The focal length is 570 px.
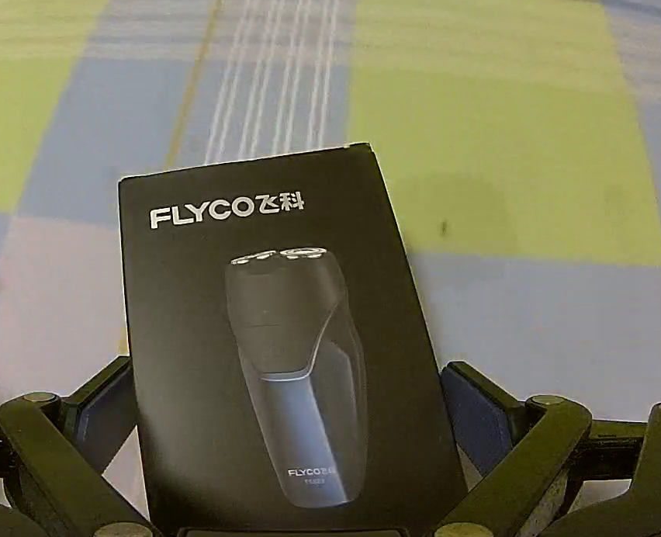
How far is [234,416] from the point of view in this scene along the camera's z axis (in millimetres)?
118

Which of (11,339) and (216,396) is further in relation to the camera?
(11,339)

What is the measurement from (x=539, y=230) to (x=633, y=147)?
2.99 inches

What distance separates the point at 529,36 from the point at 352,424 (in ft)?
0.825

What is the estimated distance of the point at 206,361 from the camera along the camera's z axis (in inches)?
4.81

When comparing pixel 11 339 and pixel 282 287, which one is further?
pixel 11 339

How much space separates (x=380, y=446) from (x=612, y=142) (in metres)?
0.215

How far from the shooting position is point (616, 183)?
0.814ft

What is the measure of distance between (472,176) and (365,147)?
11.7 cm

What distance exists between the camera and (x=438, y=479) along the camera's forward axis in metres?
0.113

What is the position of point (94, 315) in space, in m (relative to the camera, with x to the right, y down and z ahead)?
(-0.096, 0.020, 0.223)

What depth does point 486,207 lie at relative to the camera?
0.243 meters

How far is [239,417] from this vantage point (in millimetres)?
117

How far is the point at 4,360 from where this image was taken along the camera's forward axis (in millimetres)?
213

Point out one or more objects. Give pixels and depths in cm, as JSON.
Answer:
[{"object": "FLYCO shaver box", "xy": [285, 355], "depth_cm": 12.1}]

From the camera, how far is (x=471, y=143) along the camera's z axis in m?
0.256

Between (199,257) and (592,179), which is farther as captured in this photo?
(592,179)

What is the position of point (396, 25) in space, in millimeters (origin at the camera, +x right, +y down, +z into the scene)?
(36, -127, 286)
